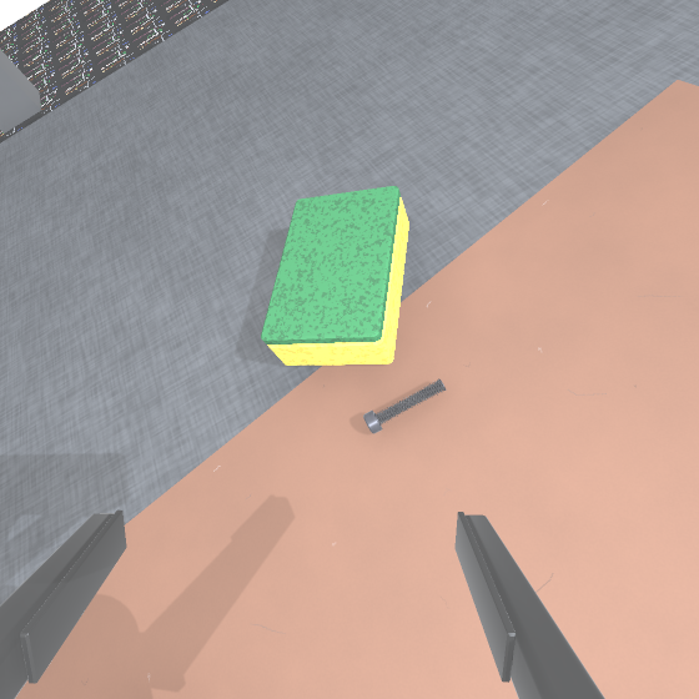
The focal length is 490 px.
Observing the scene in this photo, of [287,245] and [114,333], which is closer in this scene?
[287,245]

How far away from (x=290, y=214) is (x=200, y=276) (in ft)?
0.218

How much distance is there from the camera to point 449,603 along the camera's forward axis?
6.68 inches

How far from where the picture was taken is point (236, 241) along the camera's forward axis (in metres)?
0.300

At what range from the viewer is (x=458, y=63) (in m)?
0.317

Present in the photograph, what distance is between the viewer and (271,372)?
0.798ft

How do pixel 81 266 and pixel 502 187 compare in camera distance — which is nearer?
pixel 502 187

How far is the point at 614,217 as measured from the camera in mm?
224

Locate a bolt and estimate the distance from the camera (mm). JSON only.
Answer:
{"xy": [402, 406], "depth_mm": 204}

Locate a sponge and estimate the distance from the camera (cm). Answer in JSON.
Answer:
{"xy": [340, 280], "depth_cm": 22.0}

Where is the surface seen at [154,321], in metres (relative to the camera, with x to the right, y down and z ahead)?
(-0.116, -0.017, 0.289)

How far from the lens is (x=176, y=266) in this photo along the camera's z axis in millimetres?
307

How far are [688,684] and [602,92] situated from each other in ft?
0.885

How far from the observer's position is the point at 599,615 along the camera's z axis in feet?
0.508

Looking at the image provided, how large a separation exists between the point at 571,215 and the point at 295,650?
0.221 meters

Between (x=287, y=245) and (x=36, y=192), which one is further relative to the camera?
(x=36, y=192)

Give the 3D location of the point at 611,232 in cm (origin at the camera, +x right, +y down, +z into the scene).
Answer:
(11.8, -5.3, 22.0)

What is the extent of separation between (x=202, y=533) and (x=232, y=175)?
23.6 centimetres

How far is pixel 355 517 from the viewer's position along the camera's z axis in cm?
19.4
